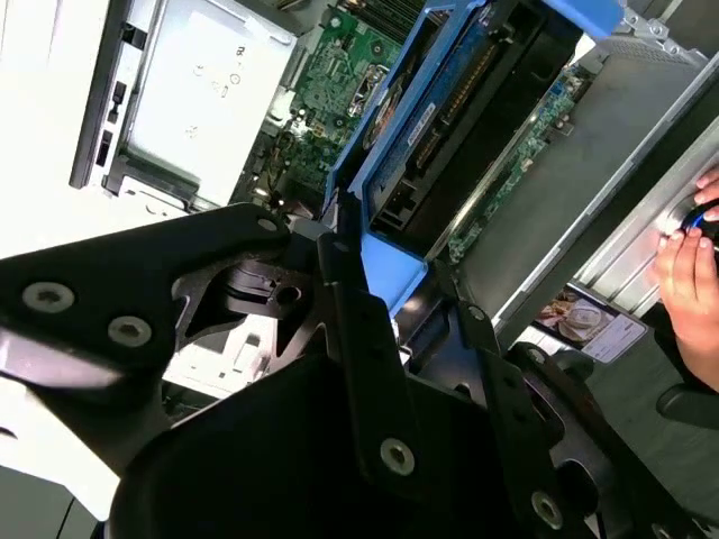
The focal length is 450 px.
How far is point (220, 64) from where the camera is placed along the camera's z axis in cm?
27.8

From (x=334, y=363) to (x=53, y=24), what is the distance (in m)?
0.485

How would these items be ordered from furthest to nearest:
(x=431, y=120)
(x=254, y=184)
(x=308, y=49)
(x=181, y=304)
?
(x=254, y=184) → (x=308, y=49) → (x=431, y=120) → (x=181, y=304)

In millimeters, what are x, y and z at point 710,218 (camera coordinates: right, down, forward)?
(378, -52, 471)

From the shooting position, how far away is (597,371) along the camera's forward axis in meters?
0.630

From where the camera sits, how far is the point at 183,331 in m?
0.093

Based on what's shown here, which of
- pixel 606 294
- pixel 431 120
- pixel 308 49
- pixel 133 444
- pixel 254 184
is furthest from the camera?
pixel 606 294

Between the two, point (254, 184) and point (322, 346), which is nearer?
point (322, 346)

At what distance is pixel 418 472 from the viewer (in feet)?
0.213

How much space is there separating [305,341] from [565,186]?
357 mm

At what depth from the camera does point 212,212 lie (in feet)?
0.331

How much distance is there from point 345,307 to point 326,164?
0.381 metres

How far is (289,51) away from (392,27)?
0.513 ft

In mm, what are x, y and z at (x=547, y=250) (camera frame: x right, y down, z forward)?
(148, -13, 345)

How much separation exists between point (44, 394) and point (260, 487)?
33 millimetres

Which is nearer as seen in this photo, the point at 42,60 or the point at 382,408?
the point at 382,408

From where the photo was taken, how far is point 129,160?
0.304 m

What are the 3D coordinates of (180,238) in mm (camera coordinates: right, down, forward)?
(-36, -6, 89)

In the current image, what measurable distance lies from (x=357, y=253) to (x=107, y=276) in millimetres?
61

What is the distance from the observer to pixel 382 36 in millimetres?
396

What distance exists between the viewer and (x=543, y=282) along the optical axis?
0.349 metres

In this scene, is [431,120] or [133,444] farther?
[431,120]

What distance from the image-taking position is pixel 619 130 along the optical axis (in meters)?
0.355
